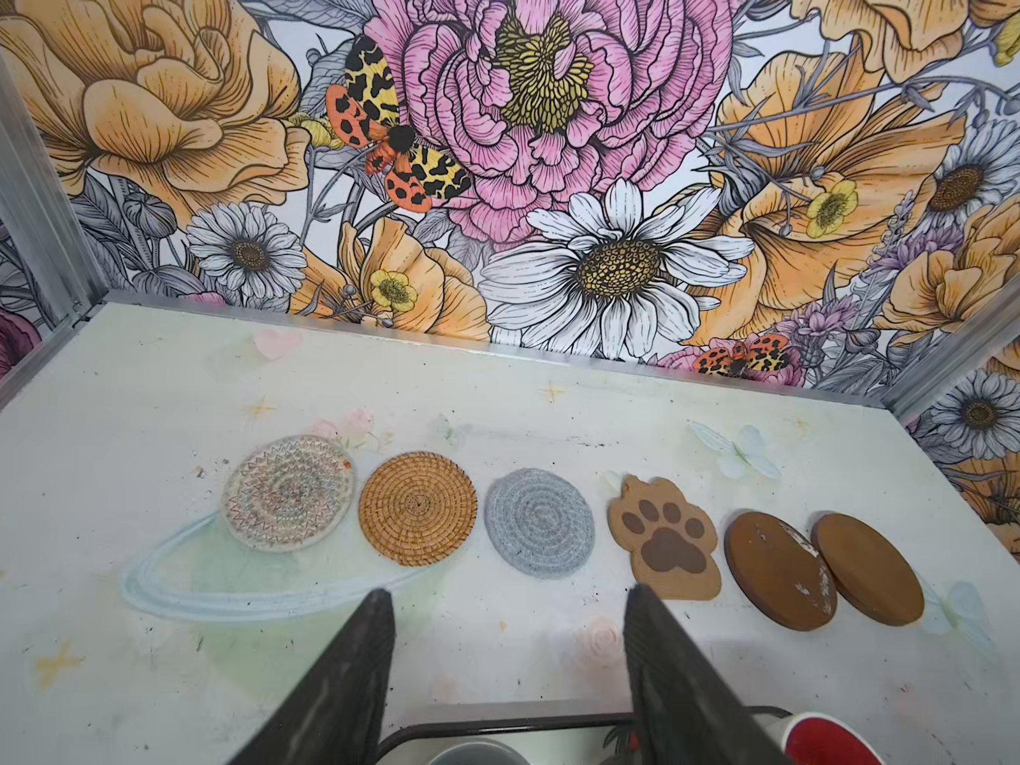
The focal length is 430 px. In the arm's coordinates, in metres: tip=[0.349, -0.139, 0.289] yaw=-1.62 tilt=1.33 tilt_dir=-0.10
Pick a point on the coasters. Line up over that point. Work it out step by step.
Coasters: at (540, 523)
Going straight down, the gripper lands: below the image
Error right in the image ≈ 0.091 m
Error up in the image ≈ 0.184 m
Image right, in the arm's axes = (cos(yaw), sin(yaw)) = (cos(-1.62), sin(-1.62)) = (-0.049, -0.999)
Image up, in the arm's axes = (-sin(yaw), cos(yaw)) = (0.999, -0.049)
Move = error right * image right + error up * image up = 0.091 * (-0.049, -0.999) + 0.184 * (0.999, -0.049) = (0.179, -0.100) m
Target = tip + move = (0.349, -0.139) + (0.179, -0.100) = (0.528, -0.239) m
Length of the move = sqrt(0.179^2 + (-0.100)^2) = 0.205 m
Lined up already (within 0.02 m)? 0.205 >= 0.02, so no
